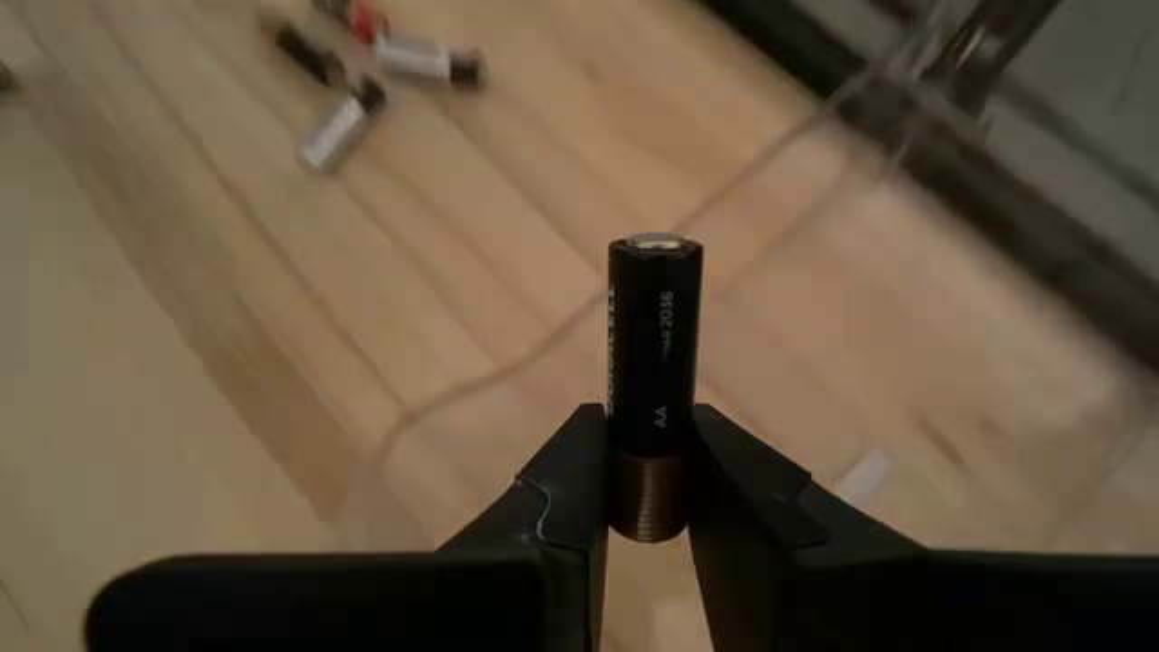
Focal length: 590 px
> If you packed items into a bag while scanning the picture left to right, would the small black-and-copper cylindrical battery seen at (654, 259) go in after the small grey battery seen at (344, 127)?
Yes
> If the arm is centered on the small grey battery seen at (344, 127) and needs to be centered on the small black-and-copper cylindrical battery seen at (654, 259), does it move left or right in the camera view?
Right
